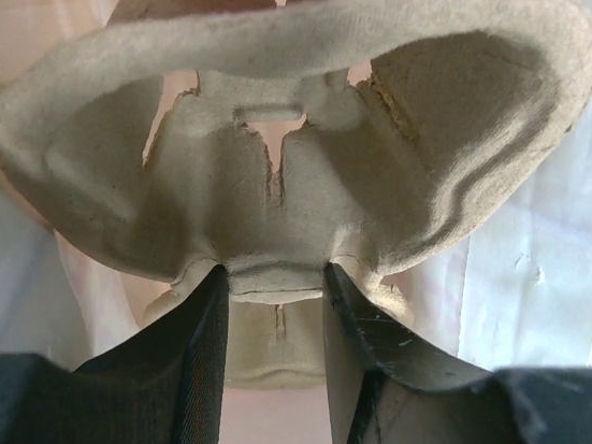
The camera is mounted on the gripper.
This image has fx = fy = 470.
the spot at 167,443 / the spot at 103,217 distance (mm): 79
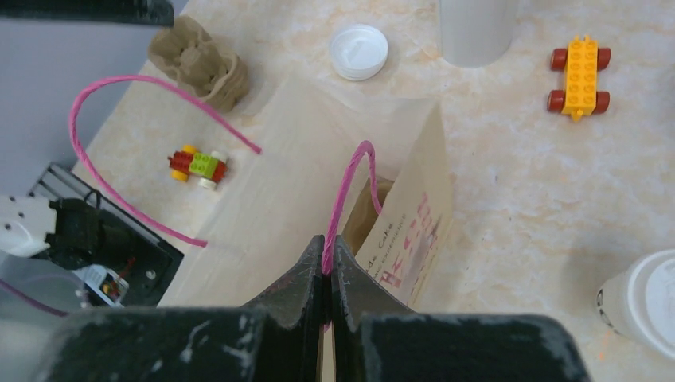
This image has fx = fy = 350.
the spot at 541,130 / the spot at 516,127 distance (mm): 30
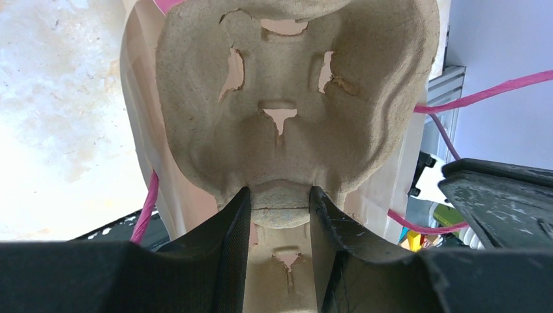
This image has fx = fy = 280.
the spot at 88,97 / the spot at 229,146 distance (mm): 250
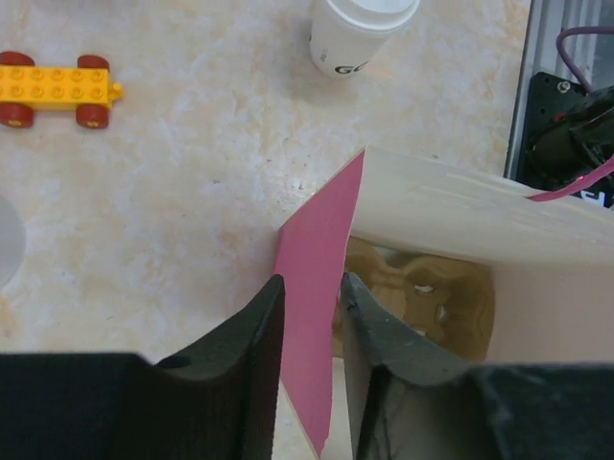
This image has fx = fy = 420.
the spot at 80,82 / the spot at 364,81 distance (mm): 277
